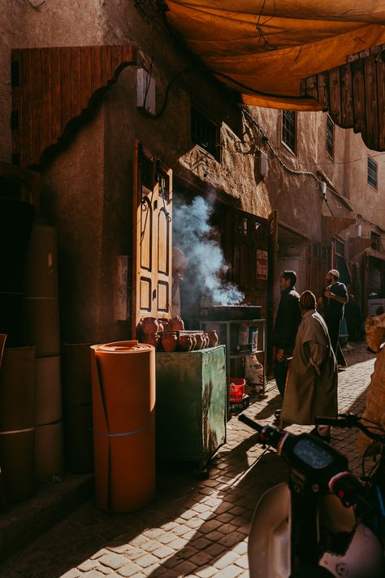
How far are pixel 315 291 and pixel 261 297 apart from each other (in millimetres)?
4295

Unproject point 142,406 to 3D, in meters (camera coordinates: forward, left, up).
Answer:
(3.66, 0.42, -0.99)

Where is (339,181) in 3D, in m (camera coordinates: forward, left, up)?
(15.93, -5.39, 3.92)

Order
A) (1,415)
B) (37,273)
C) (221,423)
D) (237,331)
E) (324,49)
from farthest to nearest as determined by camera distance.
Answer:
1. (237,331)
2. (324,49)
3. (221,423)
4. (37,273)
5. (1,415)

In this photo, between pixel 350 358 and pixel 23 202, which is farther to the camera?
pixel 350 358

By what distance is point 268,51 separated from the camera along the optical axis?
6.22 meters

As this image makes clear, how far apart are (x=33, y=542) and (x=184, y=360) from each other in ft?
6.40

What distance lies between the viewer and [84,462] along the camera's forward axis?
4.10 m

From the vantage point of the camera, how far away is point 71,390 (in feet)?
13.5

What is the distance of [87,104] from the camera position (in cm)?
446

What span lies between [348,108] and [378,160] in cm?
1725

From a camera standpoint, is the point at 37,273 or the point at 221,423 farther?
the point at 221,423

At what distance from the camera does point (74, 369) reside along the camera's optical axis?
412 cm

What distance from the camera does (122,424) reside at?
359 cm

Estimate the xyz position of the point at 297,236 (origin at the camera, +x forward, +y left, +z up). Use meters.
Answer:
(11.88, -2.87, 1.42)

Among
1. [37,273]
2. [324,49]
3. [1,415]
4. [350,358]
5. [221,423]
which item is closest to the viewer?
[1,415]

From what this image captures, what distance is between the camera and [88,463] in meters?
4.11

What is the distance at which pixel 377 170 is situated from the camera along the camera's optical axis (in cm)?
2088

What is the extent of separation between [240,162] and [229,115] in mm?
917

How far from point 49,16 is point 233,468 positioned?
544 centimetres

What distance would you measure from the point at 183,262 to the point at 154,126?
1879 mm

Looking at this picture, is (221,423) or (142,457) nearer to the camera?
(142,457)

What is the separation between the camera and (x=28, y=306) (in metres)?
3.94
